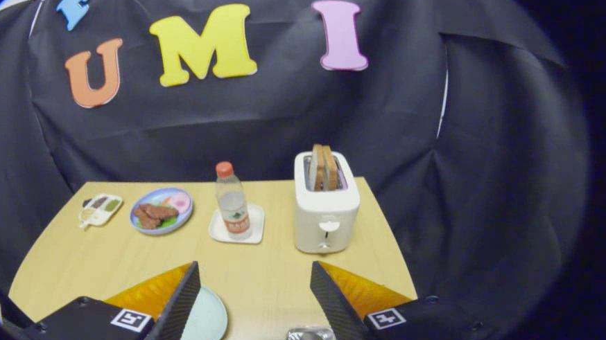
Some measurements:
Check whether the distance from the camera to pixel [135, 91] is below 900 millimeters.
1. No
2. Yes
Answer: 2
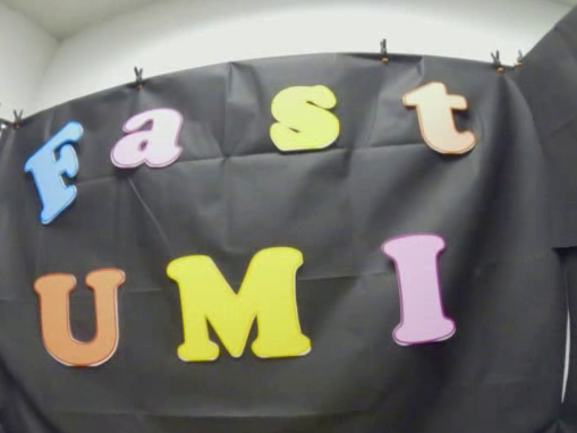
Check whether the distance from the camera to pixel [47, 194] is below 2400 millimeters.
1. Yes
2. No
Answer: 1
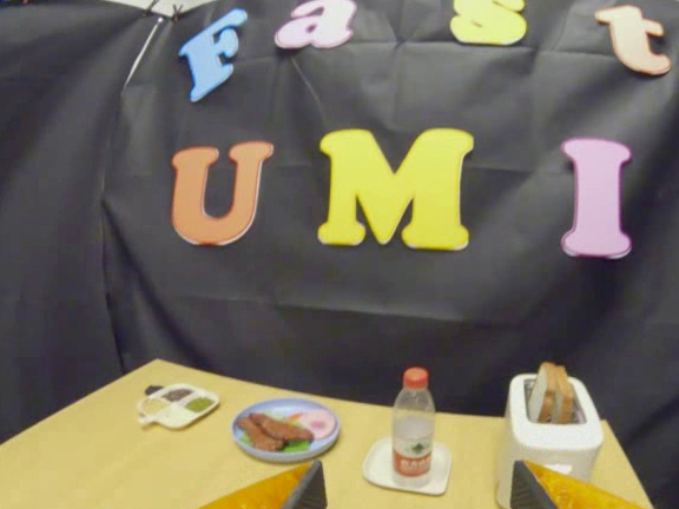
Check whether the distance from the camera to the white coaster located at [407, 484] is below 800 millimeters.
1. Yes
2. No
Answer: 1
